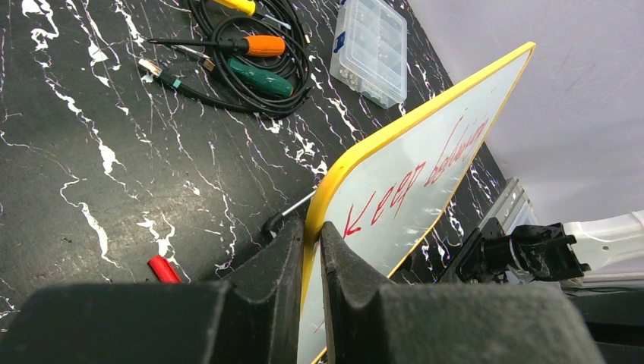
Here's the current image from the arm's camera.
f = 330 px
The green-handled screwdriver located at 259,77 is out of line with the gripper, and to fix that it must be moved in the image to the right.
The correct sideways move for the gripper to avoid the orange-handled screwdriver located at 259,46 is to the right.
